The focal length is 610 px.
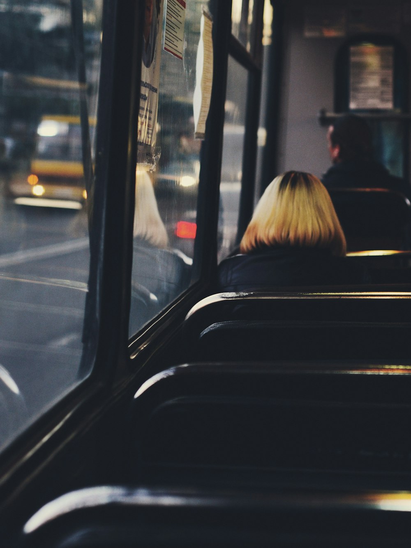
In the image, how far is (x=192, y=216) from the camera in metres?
2.19

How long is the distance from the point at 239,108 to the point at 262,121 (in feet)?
2.93

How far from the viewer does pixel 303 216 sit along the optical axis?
6.36 ft

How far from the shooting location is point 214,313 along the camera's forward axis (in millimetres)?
1479

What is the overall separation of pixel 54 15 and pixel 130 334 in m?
0.67

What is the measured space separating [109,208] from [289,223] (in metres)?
0.88

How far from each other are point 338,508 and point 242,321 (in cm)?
83

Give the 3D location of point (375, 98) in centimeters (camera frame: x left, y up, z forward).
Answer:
(-111, 115, 399)

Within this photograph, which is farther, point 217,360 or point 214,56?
point 214,56

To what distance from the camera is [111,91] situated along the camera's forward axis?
44.4 inches

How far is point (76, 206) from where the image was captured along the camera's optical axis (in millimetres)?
1159

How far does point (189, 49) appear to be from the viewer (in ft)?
6.04

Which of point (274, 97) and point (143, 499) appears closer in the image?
point (143, 499)

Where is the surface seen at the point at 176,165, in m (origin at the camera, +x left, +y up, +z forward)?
(0.09, 0.33, 1.85)

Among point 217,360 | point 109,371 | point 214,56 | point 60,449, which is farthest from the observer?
point 214,56

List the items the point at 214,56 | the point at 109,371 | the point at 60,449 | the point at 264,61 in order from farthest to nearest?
the point at 264,61 → the point at 214,56 → the point at 109,371 → the point at 60,449

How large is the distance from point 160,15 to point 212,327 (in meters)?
0.73

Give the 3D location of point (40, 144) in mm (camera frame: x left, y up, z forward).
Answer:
(263, 207, 972)

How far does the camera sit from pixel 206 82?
206 cm

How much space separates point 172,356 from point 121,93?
0.73 metres

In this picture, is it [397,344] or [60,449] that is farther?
[397,344]

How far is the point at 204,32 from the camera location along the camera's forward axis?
6.56 feet

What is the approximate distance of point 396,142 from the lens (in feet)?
13.1
